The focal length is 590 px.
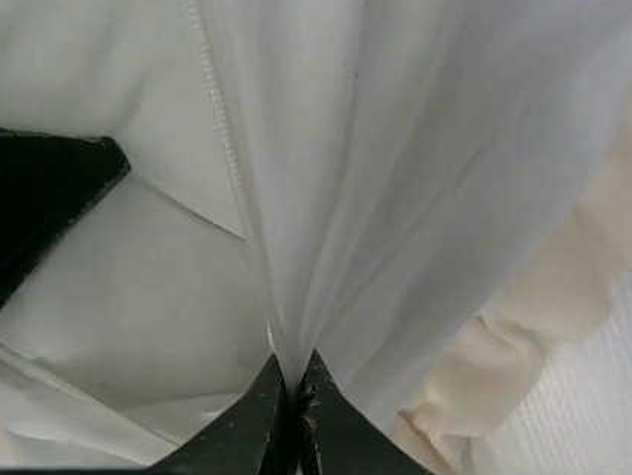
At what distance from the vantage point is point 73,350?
0.606 ft

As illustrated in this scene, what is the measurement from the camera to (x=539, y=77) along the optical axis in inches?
6.43

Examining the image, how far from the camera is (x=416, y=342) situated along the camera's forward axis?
17.1 centimetres

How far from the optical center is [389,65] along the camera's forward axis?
0.16 m

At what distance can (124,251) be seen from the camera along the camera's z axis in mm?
185

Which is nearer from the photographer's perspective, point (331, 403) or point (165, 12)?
point (331, 403)

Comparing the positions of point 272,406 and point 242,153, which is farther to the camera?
point 242,153

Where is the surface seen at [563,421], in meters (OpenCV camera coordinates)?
(0.086, 0.064, 0.203)

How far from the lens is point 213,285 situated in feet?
0.61

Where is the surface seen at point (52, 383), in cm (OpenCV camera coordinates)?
(-8.4, 4.7, 18.4)

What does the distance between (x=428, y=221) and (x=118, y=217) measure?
0.09 metres

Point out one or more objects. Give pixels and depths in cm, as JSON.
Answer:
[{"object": "pillowcase", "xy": [431, 136], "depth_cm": 16.5}]

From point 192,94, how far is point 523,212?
10.1cm

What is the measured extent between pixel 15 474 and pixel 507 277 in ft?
0.53

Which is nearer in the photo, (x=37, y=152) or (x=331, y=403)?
(x=331, y=403)

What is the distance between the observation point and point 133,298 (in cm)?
18.6

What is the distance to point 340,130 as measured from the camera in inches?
6.43

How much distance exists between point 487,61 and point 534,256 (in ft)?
0.20
